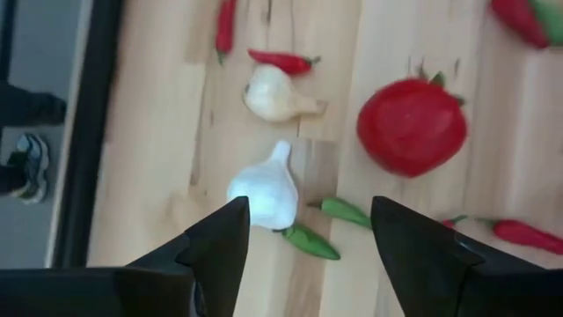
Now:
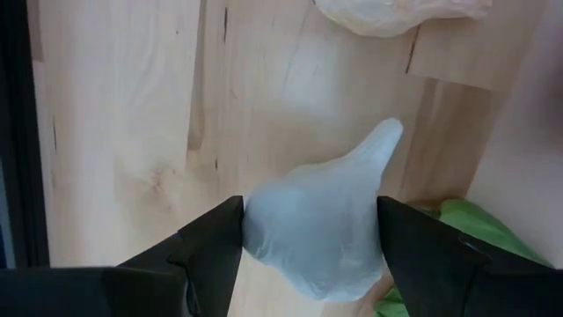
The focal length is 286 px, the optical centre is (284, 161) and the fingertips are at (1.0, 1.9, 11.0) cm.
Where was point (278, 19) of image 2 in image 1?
[237, 117]
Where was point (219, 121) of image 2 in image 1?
[208, 168]
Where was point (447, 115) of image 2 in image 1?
[319, 155]
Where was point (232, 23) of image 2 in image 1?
[215, 119]
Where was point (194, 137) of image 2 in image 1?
[194, 178]
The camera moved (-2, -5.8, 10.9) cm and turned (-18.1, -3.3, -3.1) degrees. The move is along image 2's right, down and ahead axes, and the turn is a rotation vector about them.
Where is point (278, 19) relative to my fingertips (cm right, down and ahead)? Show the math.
Match in image 1: (237, 117)
Lens distortion: small
With the camera's turn undone = (237, 117) rotated by (18.1, 3.3, 3.1) degrees = (255, 15)
Shift in x = 255 - 278 = -23 px
Pixels from centre = 255 - 284 = -29 px
Depth = (focal length * move right - pixels from centre * move ahead) / shift = (286 * (-2) - (-29) * 10.9) / (-23) = (-572 - (-316.1)) / (-23) = -255.9 / (-23) = 11.1 cm
Right of the camera = (x - centre x) * depth / focal length = (278 - 284) * 11.1 / 286 = -0.2 cm
Down from the camera = (y - centre y) * depth / focal length = (19 - 161) * 11.1 / 286 = -5.5 cm
From the fingertips = (right, down, depth) - fingertips = (-0.2, -5.5, 11.1) - (1.0, 1.9, 11.0) = (-1.2, -7.4, 0.1) cm
Between the fingers? no
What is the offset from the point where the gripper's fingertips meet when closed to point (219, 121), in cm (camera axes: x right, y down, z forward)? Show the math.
Match in image 1: (208, 168)
Lens distortion: small
With the camera's turn undone = (208, 168) rotated by (18.1, 3.3, 3.1) degrees = (225, 72)
Shift in y = 72 - 121 = -49 px
Pixels from centre = 72 - 161 = -89 px
Depth = (focal length * move down - pixels from centre * move ahead) / shift = (286 * (-5.8) - (-89) * 10.9) / (-49) = (-1658.8 - (-970.1)) / (-49) = -688.7 / (-49) = 14.1 cm
Right of the camera = (x - centre x) * depth / focal length = (219 - 284) * 14.1 / 286 = -3.2 cm
Down from the camera = (y - centre y) * depth / focal length = (121 - 161) * 14.1 / 286 = -2.0 cm
From the fingertips = (right, down, depth) - fingertips = (-3.2, -2.0, 14.1) - (1.0, 1.9, 11.0) = (-4.2, -3.9, 3.1) cm
Between the fingers? no
